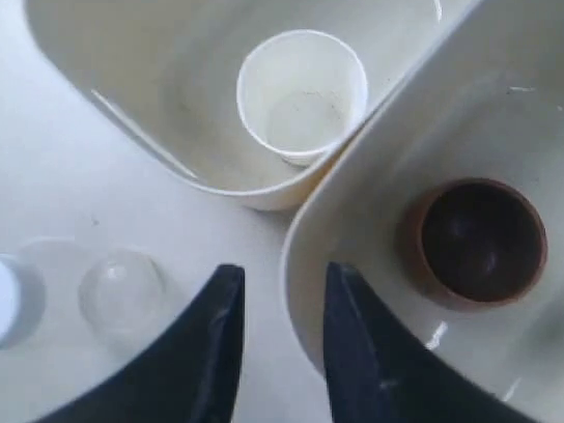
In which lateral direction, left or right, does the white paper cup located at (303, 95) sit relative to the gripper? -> Right
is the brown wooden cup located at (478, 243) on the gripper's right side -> Yes
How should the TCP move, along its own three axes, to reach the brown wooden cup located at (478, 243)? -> Right 123 mm, down 90 mm, forward 186 mm
